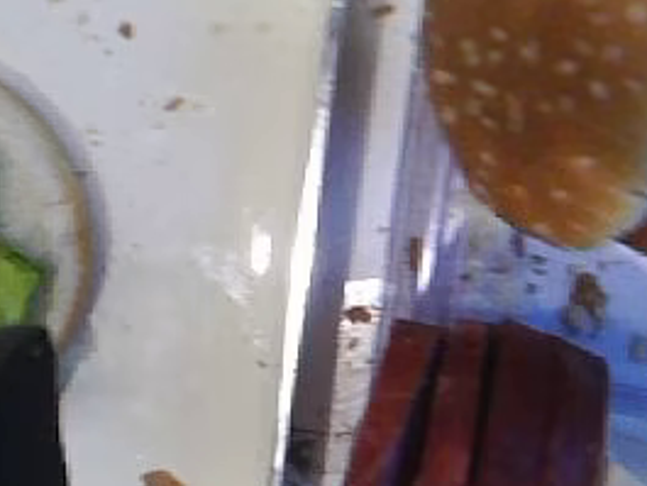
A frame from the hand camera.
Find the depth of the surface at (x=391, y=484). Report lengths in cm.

I'd estimate 23.5 centimetres.

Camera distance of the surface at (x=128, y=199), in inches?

Roughly 11.8 inches.

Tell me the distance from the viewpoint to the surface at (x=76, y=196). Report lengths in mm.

Close to 295 millimetres.

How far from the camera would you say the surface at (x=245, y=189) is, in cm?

29.3 centimetres from the camera.

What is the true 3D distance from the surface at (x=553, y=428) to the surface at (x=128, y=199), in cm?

approx 12.1 centimetres

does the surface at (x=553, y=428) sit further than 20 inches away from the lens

Nope

